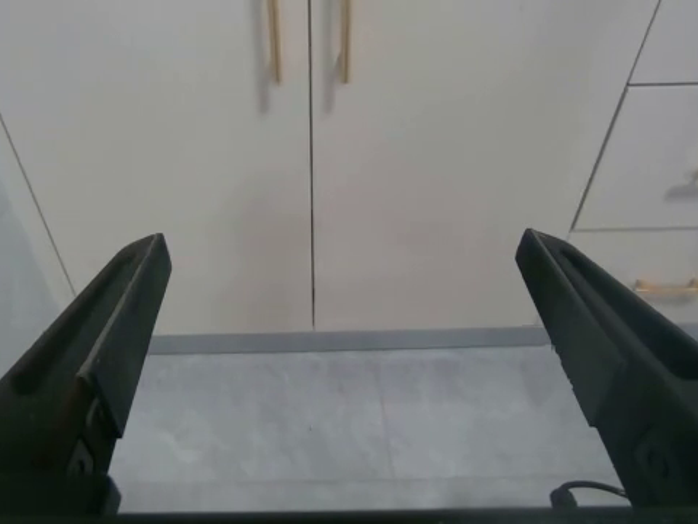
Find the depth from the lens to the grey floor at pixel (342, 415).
It's roughly 85.3 cm from the lens.
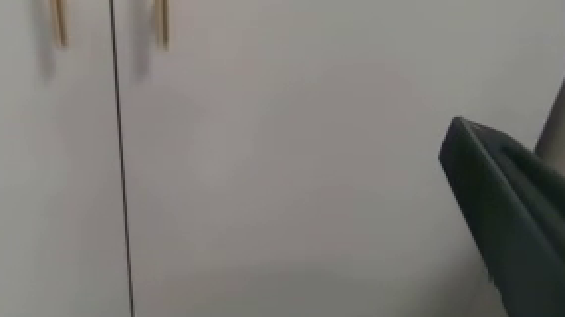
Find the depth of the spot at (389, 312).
It's roughly 82.6 cm from the lens.
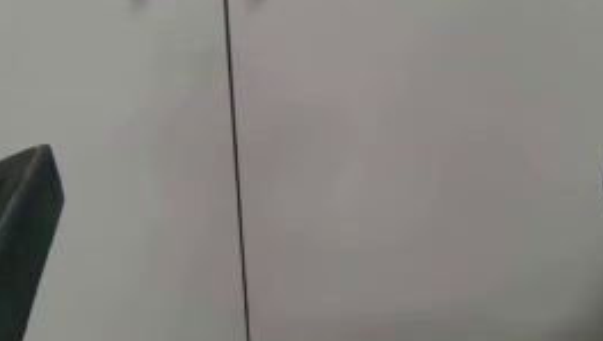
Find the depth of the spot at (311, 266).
It's roughly 69.1 cm from the lens.
